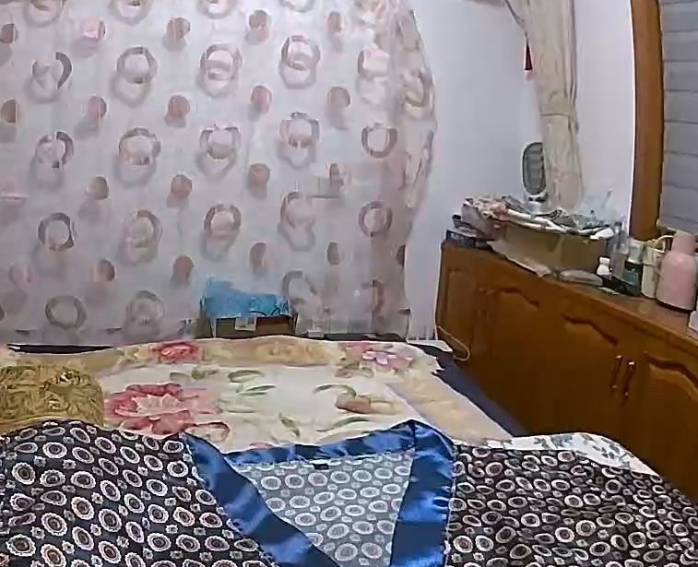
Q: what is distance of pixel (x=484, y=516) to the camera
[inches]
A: 15.7 inches
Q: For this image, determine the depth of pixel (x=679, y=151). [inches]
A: 69.7 inches
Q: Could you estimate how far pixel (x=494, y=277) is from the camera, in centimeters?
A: 212.4 centimeters
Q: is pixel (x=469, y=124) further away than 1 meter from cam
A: yep
